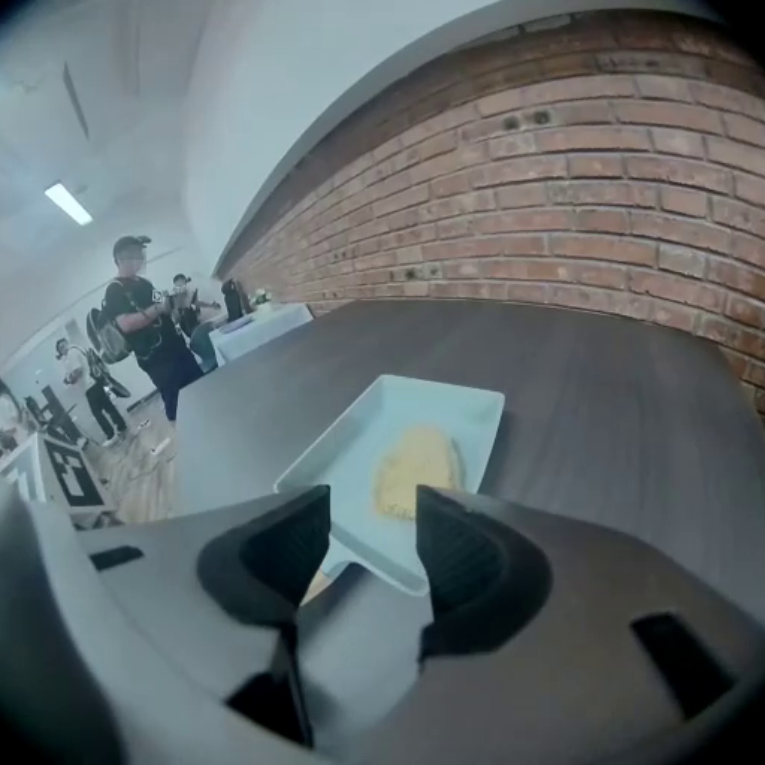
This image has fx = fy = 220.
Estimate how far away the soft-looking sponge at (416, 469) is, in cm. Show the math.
True size ≈ 8.9 cm
Opposite edges: (373, 497), (455, 446)
Size in pixels = √((455 − 373)² + (497 − 446)²) = 97 px
Depth = focal length × true size ÷ size in pixels = 220 × 8.9 ÷ 97 = 20.2 cm
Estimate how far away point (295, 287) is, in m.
1.392
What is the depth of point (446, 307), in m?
0.603
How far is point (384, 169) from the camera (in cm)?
55.3
